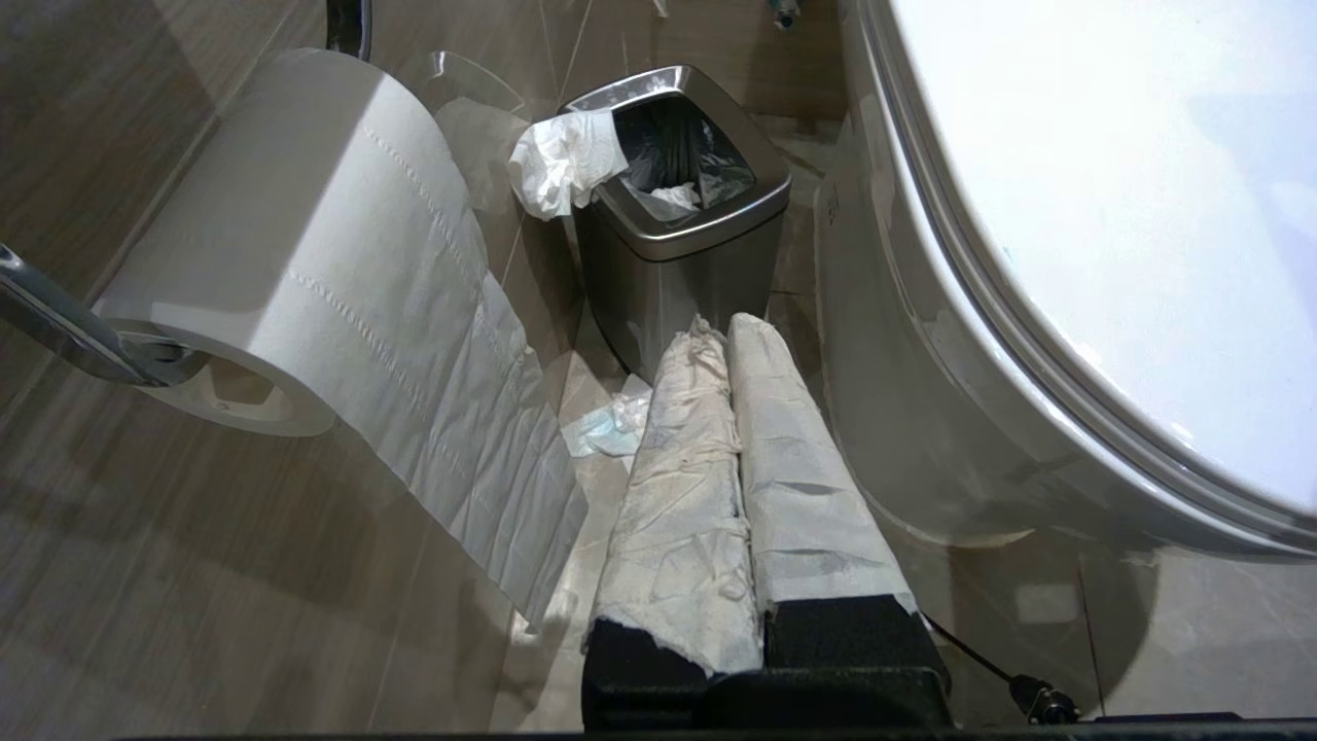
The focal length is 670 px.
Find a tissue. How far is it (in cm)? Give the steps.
Pixel: (569, 157)
Opposite edges: (512, 182), (620, 147)
Apparent span = sqrt((620 - 512)^2 + (182 - 147)^2) = 114 px
Real span: about 10.4 cm
Depth = focal length * real span / apparent span = 670 * 10.4 / 114 = 61.1 cm
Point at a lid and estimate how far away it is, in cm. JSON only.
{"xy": [1113, 116], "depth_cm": 40.4}
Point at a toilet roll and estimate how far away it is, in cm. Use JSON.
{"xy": [304, 266], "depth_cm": 17.8}
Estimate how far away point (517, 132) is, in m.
0.59
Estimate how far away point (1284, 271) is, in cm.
34.9
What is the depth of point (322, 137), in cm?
18.9
